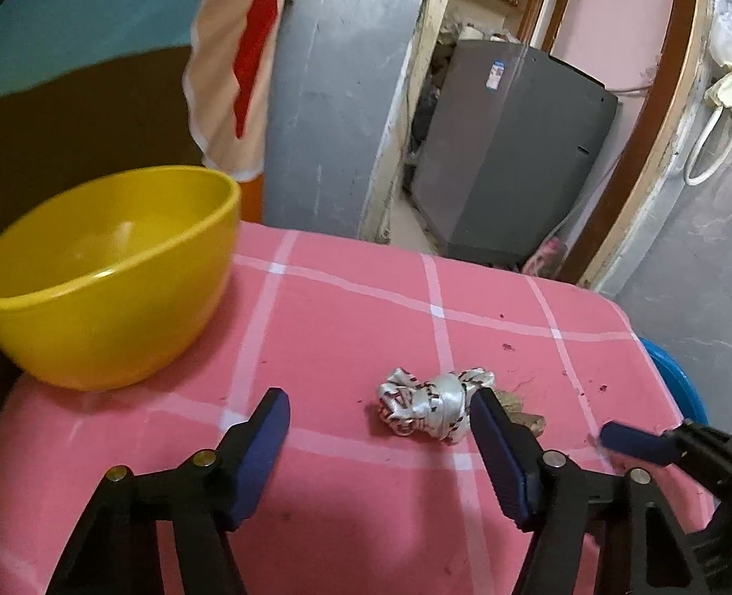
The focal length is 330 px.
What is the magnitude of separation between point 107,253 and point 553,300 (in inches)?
13.54

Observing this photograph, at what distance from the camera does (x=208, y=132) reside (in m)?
0.263

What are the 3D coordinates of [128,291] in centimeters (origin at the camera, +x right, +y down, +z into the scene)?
(-6.8, -0.2, 7.5)

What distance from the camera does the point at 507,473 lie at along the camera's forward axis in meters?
0.073

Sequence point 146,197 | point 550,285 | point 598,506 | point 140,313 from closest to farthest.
point 598,506
point 140,313
point 146,197
point 550,285

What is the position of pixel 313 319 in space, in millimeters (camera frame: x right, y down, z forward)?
(-28, 12, 174)

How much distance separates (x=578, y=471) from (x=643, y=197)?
96.2cm

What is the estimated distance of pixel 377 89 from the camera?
468mm

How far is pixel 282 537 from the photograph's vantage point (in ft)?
0.297

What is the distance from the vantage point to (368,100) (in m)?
0.479

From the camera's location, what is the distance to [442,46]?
110.7 centimetres

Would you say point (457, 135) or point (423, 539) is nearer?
point (423, 539)

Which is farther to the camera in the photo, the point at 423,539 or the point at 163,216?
the point at 163,216

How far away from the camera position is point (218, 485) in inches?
2.58

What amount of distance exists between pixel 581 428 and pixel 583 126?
3.741 ft

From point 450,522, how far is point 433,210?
4.082ft

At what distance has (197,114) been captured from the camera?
0.230 meters
